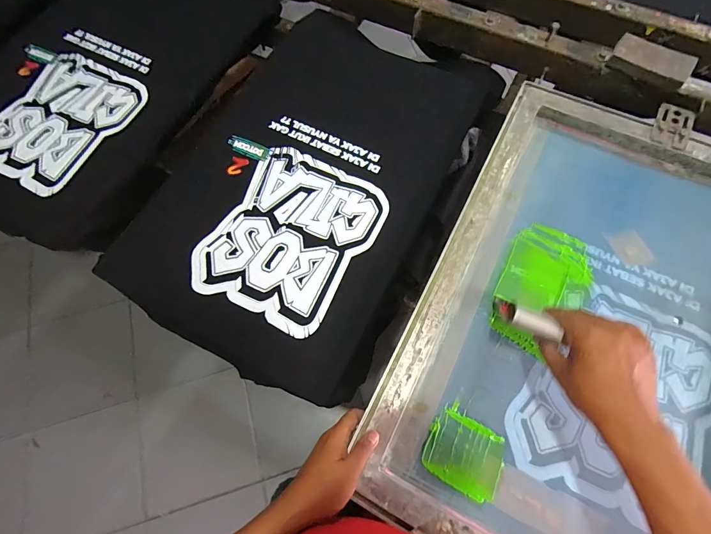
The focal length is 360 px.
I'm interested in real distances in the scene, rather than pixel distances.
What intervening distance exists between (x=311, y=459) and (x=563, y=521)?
0.961 feet

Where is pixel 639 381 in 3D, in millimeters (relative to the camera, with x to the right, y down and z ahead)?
(249, 100, 317)

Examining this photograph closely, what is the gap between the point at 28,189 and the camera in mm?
568

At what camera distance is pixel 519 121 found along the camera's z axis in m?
0.576

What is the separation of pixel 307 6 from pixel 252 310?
675 mm

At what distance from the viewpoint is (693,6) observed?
836 mm

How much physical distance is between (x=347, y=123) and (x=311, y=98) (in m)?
0.089

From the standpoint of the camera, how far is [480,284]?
50.7 cm

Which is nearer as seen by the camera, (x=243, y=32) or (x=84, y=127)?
(x=84, y=127)

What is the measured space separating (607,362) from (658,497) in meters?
0.103

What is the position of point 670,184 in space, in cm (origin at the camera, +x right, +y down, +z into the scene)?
(49.1, -12.9, 56.0)

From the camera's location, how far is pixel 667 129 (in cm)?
55.4

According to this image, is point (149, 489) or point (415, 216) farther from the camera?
point (149, 489)

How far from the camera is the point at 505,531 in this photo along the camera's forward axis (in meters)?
0.413

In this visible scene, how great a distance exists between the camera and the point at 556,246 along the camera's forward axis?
1.729 ft

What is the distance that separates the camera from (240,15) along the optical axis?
72.7cm

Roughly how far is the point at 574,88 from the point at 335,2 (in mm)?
515

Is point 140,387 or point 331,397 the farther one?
point 140,387

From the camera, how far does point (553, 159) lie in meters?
0.605

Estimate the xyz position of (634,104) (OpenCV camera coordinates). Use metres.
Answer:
(0.477, -0.278, 0.612)

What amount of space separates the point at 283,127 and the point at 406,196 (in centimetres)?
24.5

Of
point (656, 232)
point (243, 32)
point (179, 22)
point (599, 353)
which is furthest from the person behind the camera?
point (243, 32)

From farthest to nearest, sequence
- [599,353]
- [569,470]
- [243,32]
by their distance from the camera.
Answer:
[243,32] > [569,470] > [599,353]
